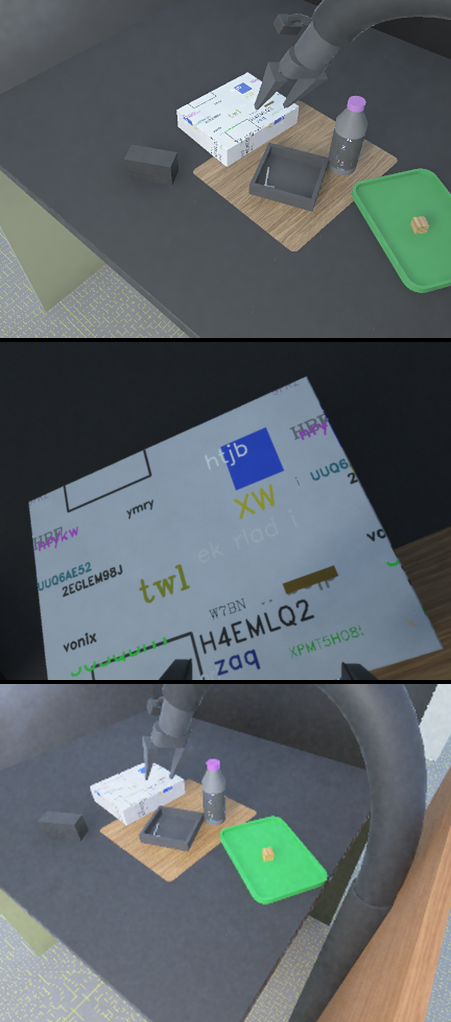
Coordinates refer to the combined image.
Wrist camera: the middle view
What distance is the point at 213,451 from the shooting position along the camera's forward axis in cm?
21.1

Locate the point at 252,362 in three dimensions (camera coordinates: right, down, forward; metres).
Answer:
(0.022, -0.119, 0.280)

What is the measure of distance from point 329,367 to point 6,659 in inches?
12.92

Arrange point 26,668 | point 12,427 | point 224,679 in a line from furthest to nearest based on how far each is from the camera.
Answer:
point 12,427 > point 26,668 > point 224,679

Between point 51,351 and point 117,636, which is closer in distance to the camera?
point 117,636

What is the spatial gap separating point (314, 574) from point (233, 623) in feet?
0.157

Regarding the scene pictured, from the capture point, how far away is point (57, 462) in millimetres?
308

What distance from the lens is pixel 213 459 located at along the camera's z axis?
0.686 feet

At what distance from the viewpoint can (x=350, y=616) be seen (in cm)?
16.5

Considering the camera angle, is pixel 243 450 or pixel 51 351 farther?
pixel 51 351

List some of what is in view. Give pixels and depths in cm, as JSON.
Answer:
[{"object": "box", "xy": [225, 558], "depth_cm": 19.0}]

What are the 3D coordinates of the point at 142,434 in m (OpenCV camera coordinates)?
(-0.069, -0.063, 0.290)

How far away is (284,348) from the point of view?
27.5 centimetres

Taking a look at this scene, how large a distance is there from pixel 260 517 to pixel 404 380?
0.489 feet

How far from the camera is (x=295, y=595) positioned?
0.572 ft

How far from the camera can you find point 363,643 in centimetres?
16.0

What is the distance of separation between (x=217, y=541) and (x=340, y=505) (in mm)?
67

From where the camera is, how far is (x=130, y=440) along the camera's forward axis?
0.292 meters
